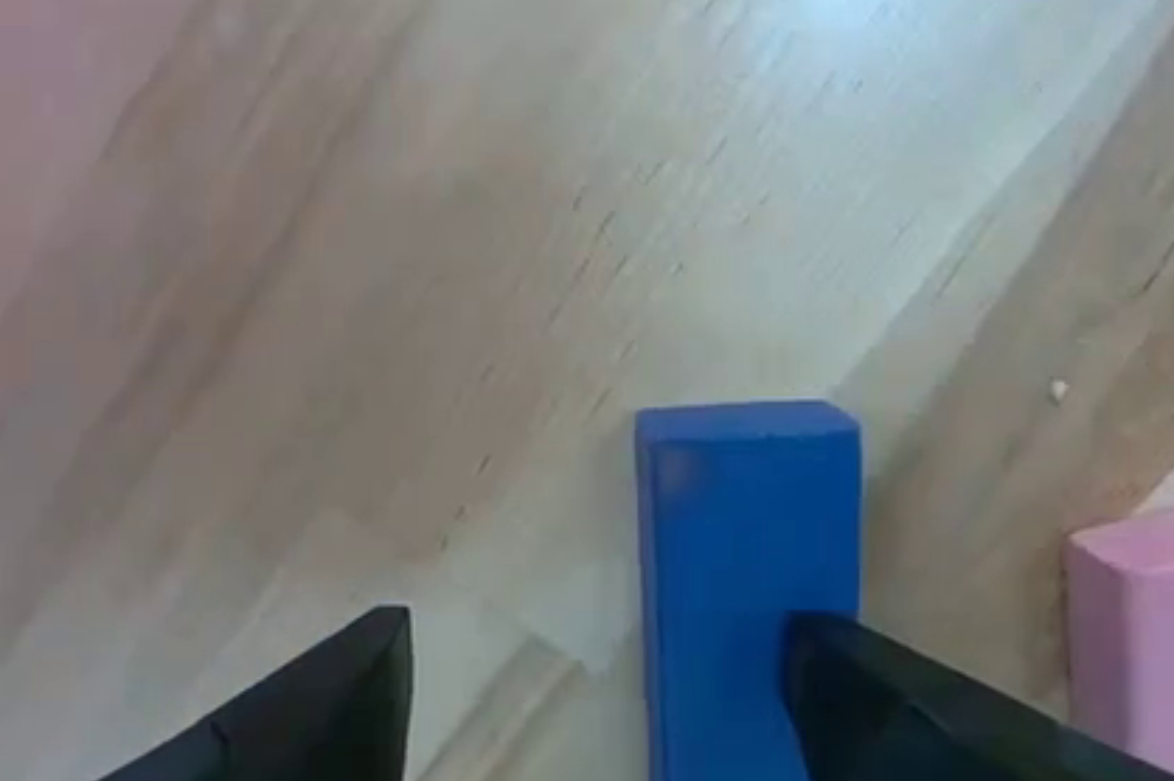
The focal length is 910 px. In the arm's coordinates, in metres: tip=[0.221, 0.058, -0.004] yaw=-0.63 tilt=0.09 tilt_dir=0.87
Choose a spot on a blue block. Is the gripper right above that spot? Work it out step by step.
Blue block: pixel (745, 670)
Spot straight below the gripper: (609, 624)
Error right in the image ≈ 0.015 m
Error up in the image ≈ 0.000 m
Image right, in the arm's axes = (cos(yaw), sin(yaw)) = (cos(-0.63), sin(-0.63)) = (0.808, -0.589)
Image up, in the arm's axes = (-sin(yaw), cos(yaw)) = (0.589, 0.808)
Move = error right × image right + error up × image up = 0.015 × (0.808, -0.589) + 0.000 × (0.589, 0.808) = (0.012, -0.009) m
Goal = tip + move = (0.221, 0.058) + (0.012, -0.009) = (0.233, 0.049) m
Distance to move = √(0.012² + (-0.009)²) = 0.015 m
Lined up (within 0.02 m)? 0.015 < 0.02, so yes
